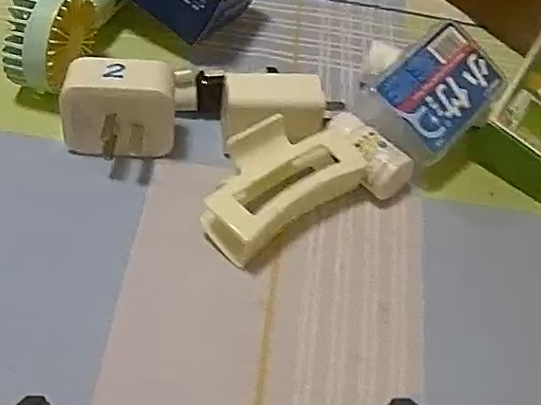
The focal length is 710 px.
the white charger block @ [114, 104] aperture needed: 6 cm
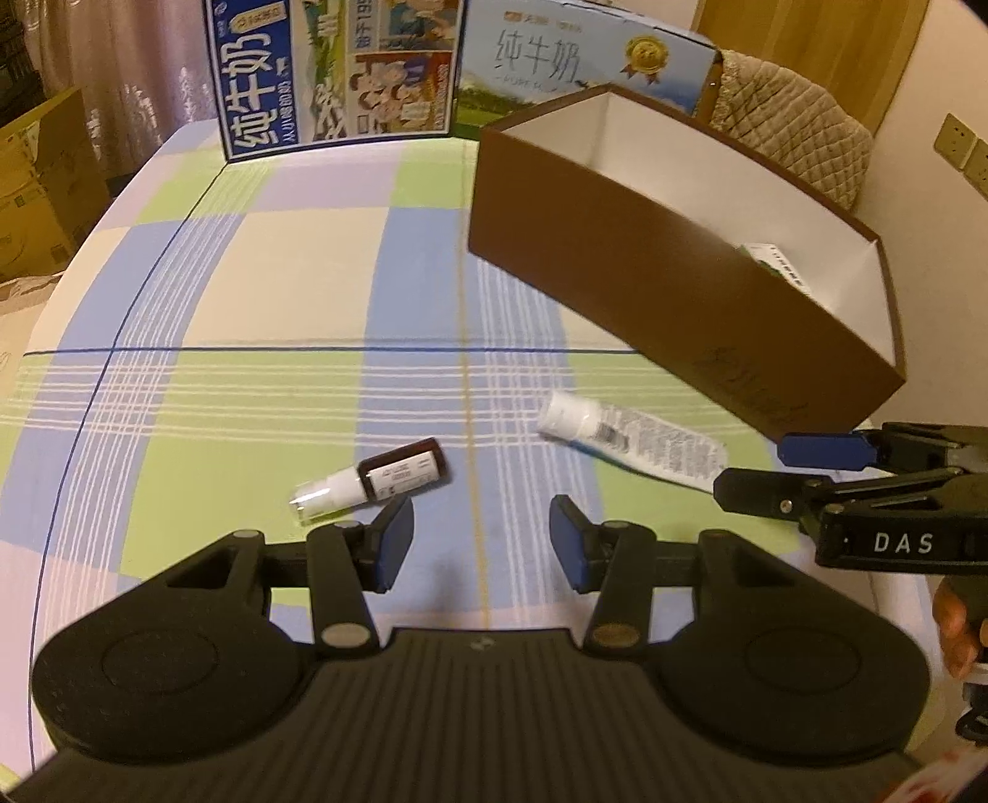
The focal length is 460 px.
the small brown bottle aperture needed: 2 cm
